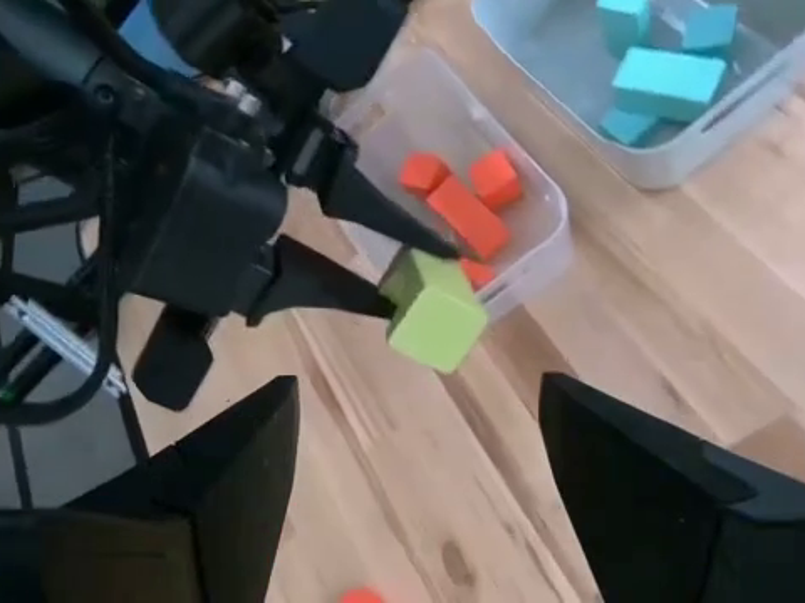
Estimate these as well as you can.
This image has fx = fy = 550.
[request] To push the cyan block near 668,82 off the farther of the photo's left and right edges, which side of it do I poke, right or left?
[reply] right
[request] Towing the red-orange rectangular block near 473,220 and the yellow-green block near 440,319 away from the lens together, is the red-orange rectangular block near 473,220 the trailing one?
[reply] no
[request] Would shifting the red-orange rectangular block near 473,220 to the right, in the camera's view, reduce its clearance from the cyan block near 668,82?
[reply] yes
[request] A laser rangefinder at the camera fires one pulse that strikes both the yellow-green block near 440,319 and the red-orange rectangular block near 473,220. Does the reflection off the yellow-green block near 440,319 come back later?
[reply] no
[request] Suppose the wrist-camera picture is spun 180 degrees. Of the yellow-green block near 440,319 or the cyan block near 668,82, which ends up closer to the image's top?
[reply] the yellow-green block
